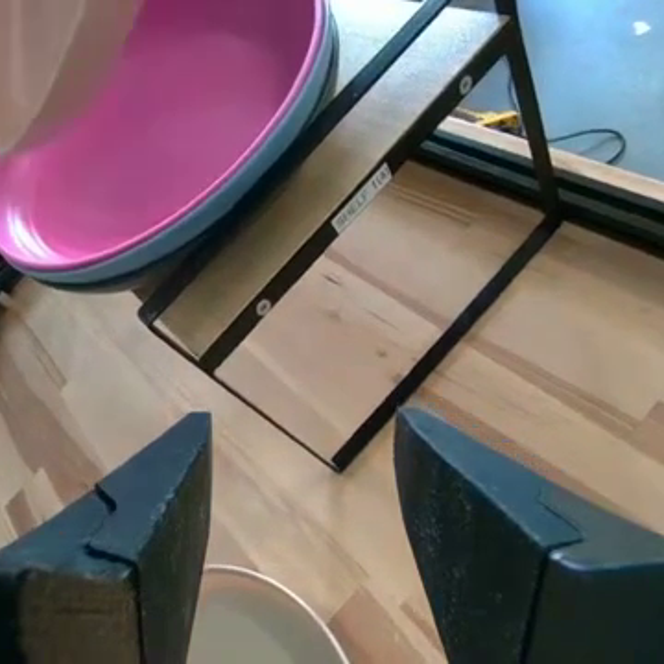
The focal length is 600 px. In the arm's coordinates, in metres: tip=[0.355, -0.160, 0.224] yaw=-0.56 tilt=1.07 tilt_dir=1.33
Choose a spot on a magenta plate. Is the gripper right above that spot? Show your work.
Magenta plate: pixel (172, 157)
Spot straight below the gripper: (523, 632)
Offset right in the image ≈ -0.086 m
Offset up in the image ≈ 0.193 m
Image right, in the arm's axes = (cos(yaw), sin(yaw)) = (cos(-0.56), sin(-0.56)) = (0.847, -0.531)
Image up, in the arm's axes = (-sin(yaw), cos(yaw)) = (0.531, 0.847)
Move = offset right × image right + offset up × image up = -0.086 × (0.847, -0.531) + 0.193 × (0.531, 0.847) = (0.030, 0.209) m
New position = tip + move = (0.355, -0.160) + (0.030, 0.209) = (0.385, 0.049) m
Distance to move = √(0.030² + 0.209²) = 0.211 m
Lined up (within 0.02 m)? 0.211 ≥ 0.02, so no
